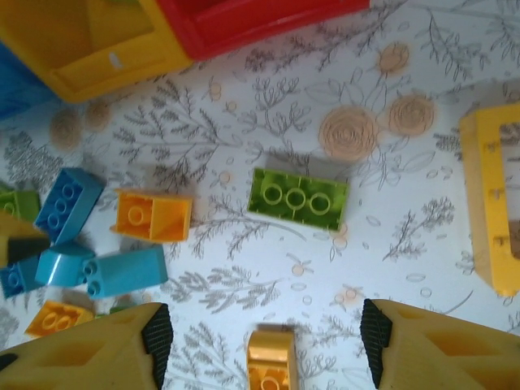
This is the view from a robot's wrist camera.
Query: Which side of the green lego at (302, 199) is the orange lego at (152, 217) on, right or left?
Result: Left.
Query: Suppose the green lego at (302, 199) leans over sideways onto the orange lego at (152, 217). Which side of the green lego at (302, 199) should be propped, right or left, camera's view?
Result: Left.
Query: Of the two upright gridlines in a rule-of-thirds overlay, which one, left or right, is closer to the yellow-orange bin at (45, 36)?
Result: Left.
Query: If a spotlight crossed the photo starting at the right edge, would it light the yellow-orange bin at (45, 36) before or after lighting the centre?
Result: After.
